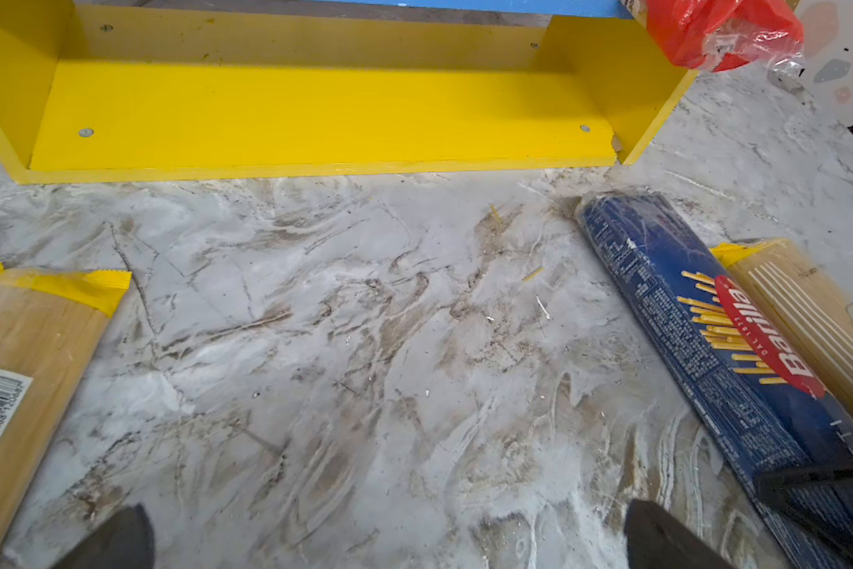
> If the picture were mirrored top-to-bottom, would the blue Barilla pack at (776, 423) then sit nearer the bottom edge than the red-ended spaghetti pack at (716, 17)?
1. no 2. yes
1. no
> After a pan to centre the red-ended spaghetti pack at (716, 17) that goes twice as far as needed, on which side of centre does the red-ended spaghetti pack at (716, 17) end up, left or right?
1. left 2. right
1. left
